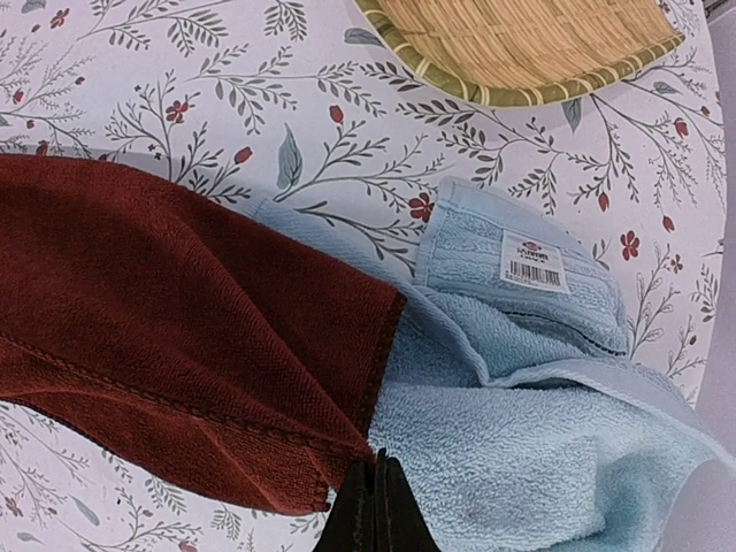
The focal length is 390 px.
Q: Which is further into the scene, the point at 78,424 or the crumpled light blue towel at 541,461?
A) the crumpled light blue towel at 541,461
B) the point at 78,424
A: B
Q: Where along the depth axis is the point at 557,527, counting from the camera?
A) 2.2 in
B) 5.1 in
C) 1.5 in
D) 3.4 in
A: B
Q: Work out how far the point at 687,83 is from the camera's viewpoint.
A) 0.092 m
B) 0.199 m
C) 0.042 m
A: B
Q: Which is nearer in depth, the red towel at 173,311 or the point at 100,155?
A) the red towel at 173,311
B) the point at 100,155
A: A
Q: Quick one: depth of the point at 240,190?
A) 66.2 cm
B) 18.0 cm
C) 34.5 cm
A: B
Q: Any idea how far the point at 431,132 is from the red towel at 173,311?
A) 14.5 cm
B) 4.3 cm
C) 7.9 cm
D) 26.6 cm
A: A
